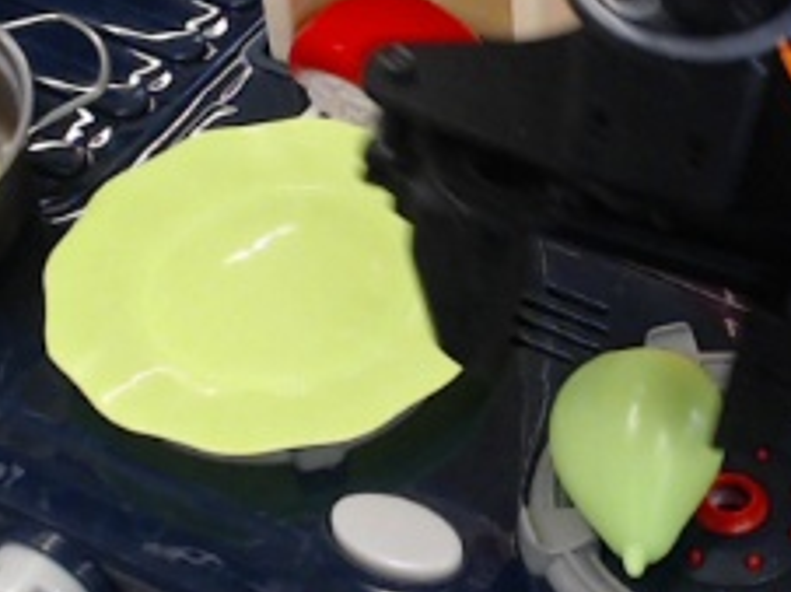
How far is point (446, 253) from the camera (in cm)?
37.3
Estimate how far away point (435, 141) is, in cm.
36.5
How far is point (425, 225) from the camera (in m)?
0.368
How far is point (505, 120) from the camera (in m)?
0.355
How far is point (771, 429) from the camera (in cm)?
39.1
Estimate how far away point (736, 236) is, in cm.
36.9
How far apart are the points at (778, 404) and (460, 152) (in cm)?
7.3
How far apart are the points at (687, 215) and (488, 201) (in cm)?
3.8
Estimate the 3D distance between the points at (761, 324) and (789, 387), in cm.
1.8
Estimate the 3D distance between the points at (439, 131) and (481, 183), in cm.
1.2
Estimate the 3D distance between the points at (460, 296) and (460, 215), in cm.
2.3
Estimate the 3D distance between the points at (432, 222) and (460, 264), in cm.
1.1
